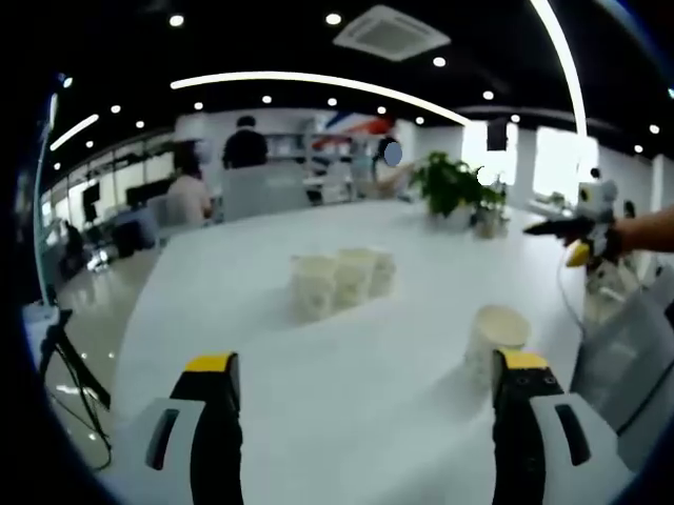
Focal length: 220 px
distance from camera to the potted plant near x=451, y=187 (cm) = 73.1
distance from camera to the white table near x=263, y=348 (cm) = 27.6
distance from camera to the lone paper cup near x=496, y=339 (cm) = 17.9
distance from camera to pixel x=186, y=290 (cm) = 38.9
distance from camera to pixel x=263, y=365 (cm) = 24.8
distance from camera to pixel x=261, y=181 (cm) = 101.2
